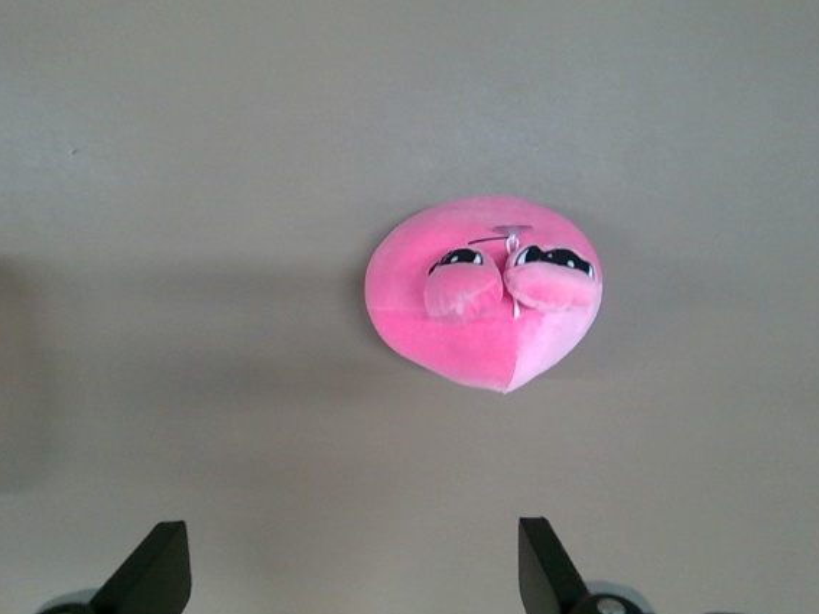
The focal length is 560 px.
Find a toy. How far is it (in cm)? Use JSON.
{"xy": [486, 283], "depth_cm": 33.1}
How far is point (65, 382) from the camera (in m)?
0.566
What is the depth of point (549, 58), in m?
0.476
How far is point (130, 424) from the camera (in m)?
0.572
